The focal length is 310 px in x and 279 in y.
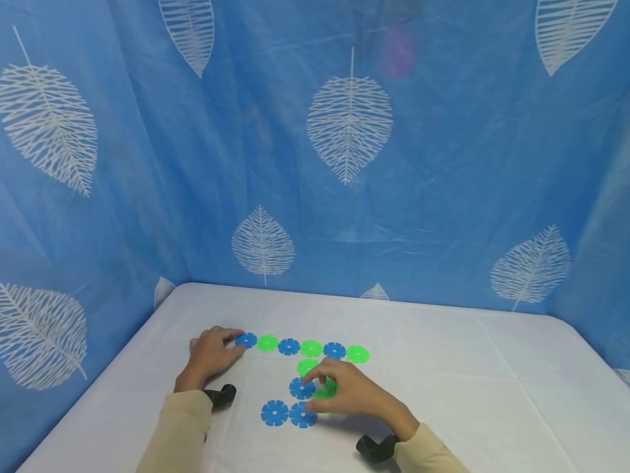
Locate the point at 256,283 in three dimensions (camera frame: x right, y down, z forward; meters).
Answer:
(-0.167, 0.148, 0.857)

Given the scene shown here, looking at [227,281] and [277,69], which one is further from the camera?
[227,281]

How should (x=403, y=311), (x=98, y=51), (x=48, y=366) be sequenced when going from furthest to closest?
(x=403, y=311), (x=98, y=51), (x=48, y=366)

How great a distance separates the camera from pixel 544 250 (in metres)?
0.715

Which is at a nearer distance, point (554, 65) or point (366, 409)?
point (366, 409)

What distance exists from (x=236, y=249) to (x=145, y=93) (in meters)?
0.426

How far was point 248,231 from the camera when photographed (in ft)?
2.478

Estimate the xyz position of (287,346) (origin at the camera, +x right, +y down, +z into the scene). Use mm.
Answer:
(-61, 265, 667)

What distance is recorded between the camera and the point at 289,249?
2.567ft

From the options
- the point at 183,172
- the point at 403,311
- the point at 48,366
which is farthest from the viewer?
the point at 403,311

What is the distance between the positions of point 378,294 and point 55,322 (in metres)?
0.698

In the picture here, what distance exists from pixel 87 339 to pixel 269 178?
51.1 centimetres

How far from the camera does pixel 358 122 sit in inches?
24.23

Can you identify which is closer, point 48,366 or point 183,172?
point 48,366

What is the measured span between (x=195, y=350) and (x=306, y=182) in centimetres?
45.7

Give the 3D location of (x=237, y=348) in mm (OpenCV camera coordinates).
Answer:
(-162, 260, 627)

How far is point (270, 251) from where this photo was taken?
2.582 ft

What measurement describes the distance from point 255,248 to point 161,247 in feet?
0.797

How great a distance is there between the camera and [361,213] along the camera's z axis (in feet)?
2.363

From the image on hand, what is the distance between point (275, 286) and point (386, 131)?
1.702ft

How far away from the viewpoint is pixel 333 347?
0.673 m

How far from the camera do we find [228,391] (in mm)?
537

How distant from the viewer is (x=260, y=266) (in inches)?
31.98
